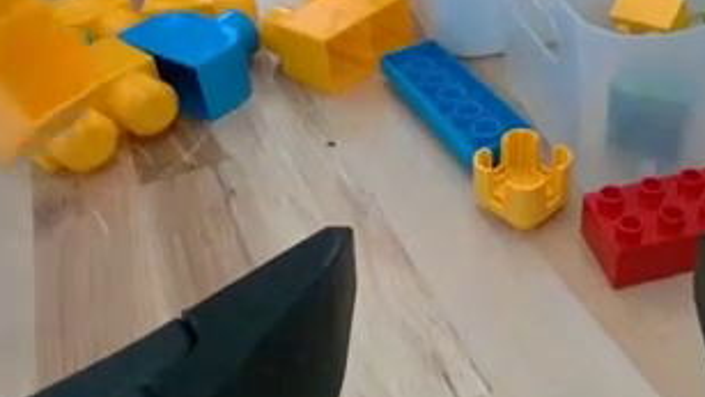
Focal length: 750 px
Q1. The spot at pixel [308, 304] vs the spot at pixel [568, 271]: is the first one nearer the camera? (yes/no)
A1. Yes.

Q2. Can you tell how far the spot at pixel [563, 340] is from the camera? (Unit: cm) Round it. Spell it out.
A2. Twenty-five centimetres.

Q3. I'm trying to tell which is farther from the camera, the spot at pixel [540, 19] or the spot at pixel [398, 30].
A3. The spot at pixel [398, 30].

Q4. How far off is the spot at pixel [161, 196] from whoever took this picture? (Unit: cm) Round it. Spell it out.
A4. Thirty-four centimetres.

Q5. How much distance separates the camera from the spot at pixel [265, 152]? (Unit: cm) Round it. Spell it out.
A5. Thirty-five centimetres.

Q6. The spot at pixel [308, 304] is how far from the spot at pixel [568, 271]? (Unit: cm) Round it. Spell it out.
A6. Twenty centimetres.

Q7. What's the 3D distance the spot at pixel [265, 152] to the spot at pixel [563, 340]? (Unit: cm) Round it. Spell it out.
A7. Sixteen centimetres.

